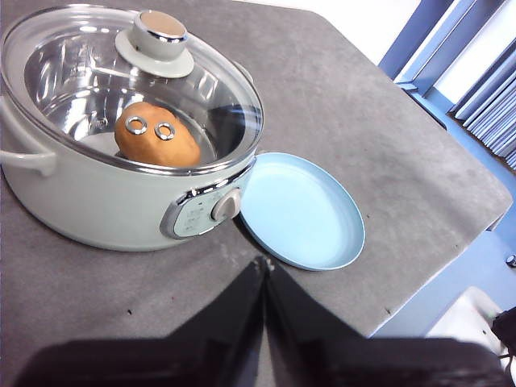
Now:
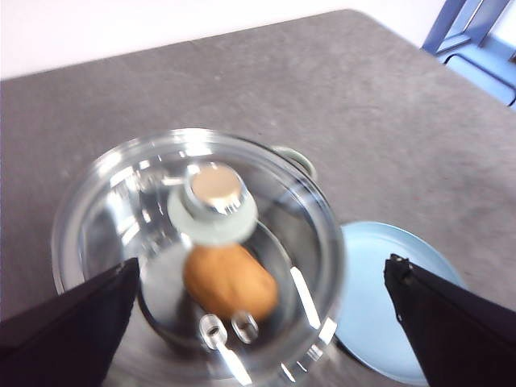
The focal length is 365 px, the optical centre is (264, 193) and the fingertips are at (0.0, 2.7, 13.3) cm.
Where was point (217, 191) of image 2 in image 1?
[162, 27]
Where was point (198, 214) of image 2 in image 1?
[141, 44]
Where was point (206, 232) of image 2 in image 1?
[146, 62]
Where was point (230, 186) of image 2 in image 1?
[174, 29]
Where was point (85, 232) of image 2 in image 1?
[36, 59]
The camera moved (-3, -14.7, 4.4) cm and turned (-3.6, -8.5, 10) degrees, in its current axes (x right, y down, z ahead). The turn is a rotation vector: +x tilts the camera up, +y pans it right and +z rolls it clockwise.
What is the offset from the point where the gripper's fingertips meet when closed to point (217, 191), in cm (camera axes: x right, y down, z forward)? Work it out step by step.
Same point in image 1: (162, 27)
Lens distortion: small
Corrected for the turn = (162, 27) rotated by (3.6, 8.5, -10) degrees = (187, 21)
Shift in y = 21 − 191 = -170 px
Pixels from centre = 21 − 193 = -172 px
Depth = (focal length × move down − pixels from centre × move ahead) ÷ shift = (365 × (-14.7) − (-172) × 4.4) ÷ (-170) = (-5365.5 − (-756.8)) ÷ (-170) = -4608.7 ÷ (-170) = 27.1 cm
Right of the camera = (x − centre x) × depth ÷ focal length = (217 − 264) × 27.1 ÷ 365 = -3.5 cm
Down from the camera = (y − centre y) × depth ÷ focal length = (191 − 193) × 27.1 ÷ 365 = -0.1 cm
From the fingertips = (right, down, depth) − fingertips = (-3.5, -0.1, 27.1) − (0.0, 2.7, 13.3) = (-3.5, -2.8, 13.8) cm
If I closed now, would that point be between the fingertips? no
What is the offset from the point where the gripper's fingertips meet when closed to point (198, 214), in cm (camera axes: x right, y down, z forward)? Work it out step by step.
Same point in image 1: (141, 44)
Lens distortion: small
Corrected for the turn = (141, 44) rotated by (3.6, 8.5, -10) degrees = (171, 43)
Shift in y = 43 − 214 = -171 px
Pixels from centre = 43 − 193 = -150 px
Depth = (focal length × move down − pixels from centre × move ahead) ÷ shift = (365 × (-14.7) − (-150) × 4.4) ÷ (-171) = (-5365.5 − (-660)) ÷ (-171) = -4705.5 ÷ (-171) = 27.5 cm
Right of the camera = (x − centre x) × depth ÷ focal length = (198 − 264) × 27.5 ÷ 365 = -5.0 cm
Down from the camera = (y − centre y) × depth ÷ focal length = (214 − 193) × 27.5 ÷ 365 = 1.6 cm
From the fingertips = (right, down, depth) − fingertips = (-5.0, 1.6, 27.5) − (0.0, 2.7, 13.3) = (-5.0, -1.1, 14.2) cm
If I closed now, would that point be between the fingertips? no
